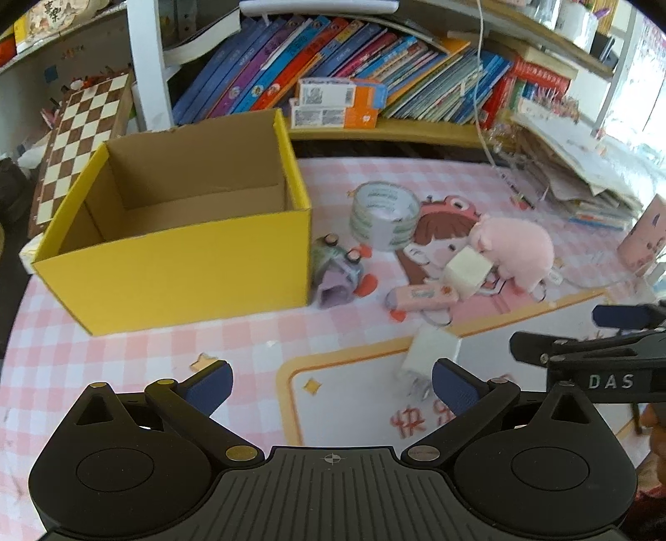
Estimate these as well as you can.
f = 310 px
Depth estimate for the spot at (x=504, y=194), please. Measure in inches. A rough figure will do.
19 inches

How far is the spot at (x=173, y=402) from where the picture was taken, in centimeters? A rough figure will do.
8 centimeters

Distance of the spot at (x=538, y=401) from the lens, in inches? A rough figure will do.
3 inches

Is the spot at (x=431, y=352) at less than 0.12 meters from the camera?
No

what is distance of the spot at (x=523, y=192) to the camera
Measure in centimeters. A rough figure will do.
49 centimeters

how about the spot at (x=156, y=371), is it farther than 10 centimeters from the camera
Yes

